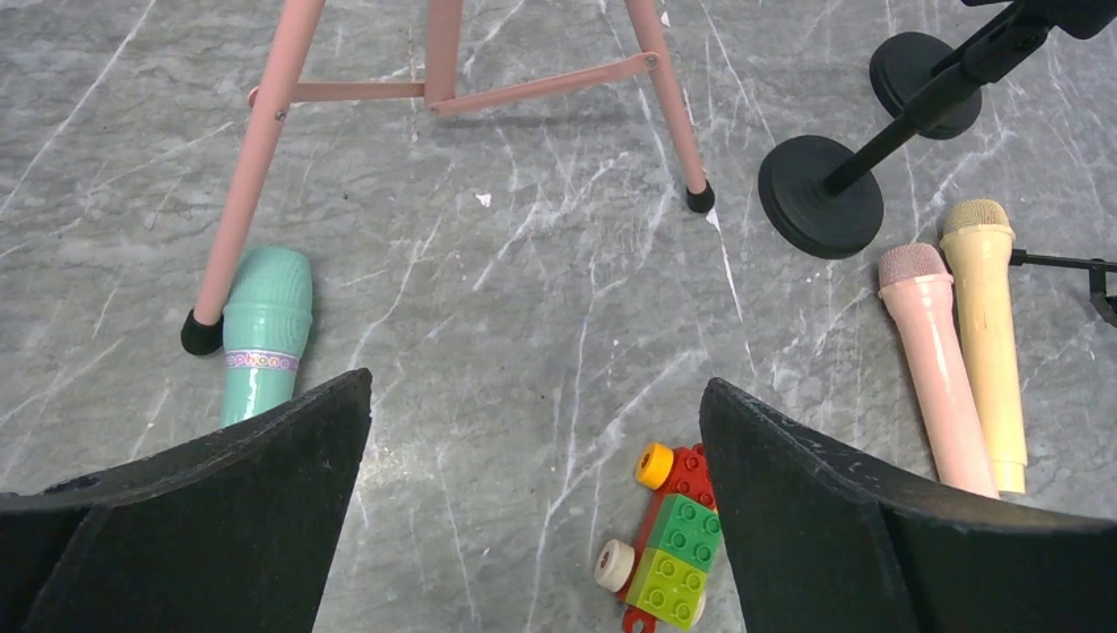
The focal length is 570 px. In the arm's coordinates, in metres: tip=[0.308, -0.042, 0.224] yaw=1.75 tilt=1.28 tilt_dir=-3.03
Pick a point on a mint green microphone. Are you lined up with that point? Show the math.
Mint green microphone: pixel (269, 302)
Where the gripper would land if lowered straight down: (465, 477)
Gap right in the picture ≈ -0.114 m
Gap up in the picture ≈ 0.082 m
Picture right, in the arm's axes = (cos(yaw), sin(yaw)) = (cos(1.75), sin(1.75)) = (-0.178, 0.984)
Picture up, in the arm's axes = (-sin(yaw), cos(yaw)) = (-0.984, -0.178)
Move = gap right × picture right + gap up × picture up = -0.114 × (-0.178, 0.984) + 0.082 × (-0.984, -0.178) = (-0.060, -0.127) m
Goal = tip + move = (0.308, -0.042) + (-0.060, -0.127) = (0.248, -0.169) m
Distance to move = √((-0.060)² + (-0.127)²) = 0.140 m
Lined up (within 0.02 m)? 0.140 ≥ 0.02, so no
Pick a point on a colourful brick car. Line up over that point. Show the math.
Colourful brick car: pixel (653, 572)
Where the gripper would land if lowered straight down: (465, 477)
Gap right in the picture ≈ 0.100 m
Gap up in the picture ≈ -0.051 m
Picture right, in the arm's axes = (cos(yaw), sin(yaw)) = (cos(1.75), sin(1.75)) = (-0.178, 0.984)
Picture up, in the arm's axes = (-sin(yaw), cos(yaw)) = (-0.984, -0.178)
Move = gap right × picture right + gap up × picture up = 0.100 × (-0.178, 0.984) + (-0.051) × (-0.984, -0.178) = (0.032, 0.107) m
Goal = tip + move = (0.308, -0.042) + (0.032, 0.107) = (0.340, 0.065) m
Distance to move = √(0.032² + 0.107²) = 0.112 m
Already lined up (within 0.02 m)? 0.112 ≥ 0.02, so no
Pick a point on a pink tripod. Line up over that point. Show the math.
Pink tripod: pixel (281, 91)
Where the gripper would land if lowered straight down: (465, 477)
Gap right in the picture ≈ -0.099 m
Gap up in the picture ≈ 0.137 m
Picture right, in the arm's axes = (cos(yaw), sin(yaw)) = (cos(1.75), sin(1.75)) = (-0.178, 0.984)
Picture up, in the arm's axes = (-sin(yaw), cos(yaw)) = (-0.984, -0.178)
Move = gap right × picture right + gap up × picture up = -0.099 × (-0.178, 0.984) + 0.137 × (-0.984, -0.178) = (-0.117, -0.122) m
Goal = tip + move = (0.308, -0.042) + (-0.117, -0.122) = (0.191, -0.164) m
Distance to move = √((-0.117)² + (-0.122)²) = 0.169 m
Already lined up (within 0.02 m)? 0.169 ≥ 0.02, so no
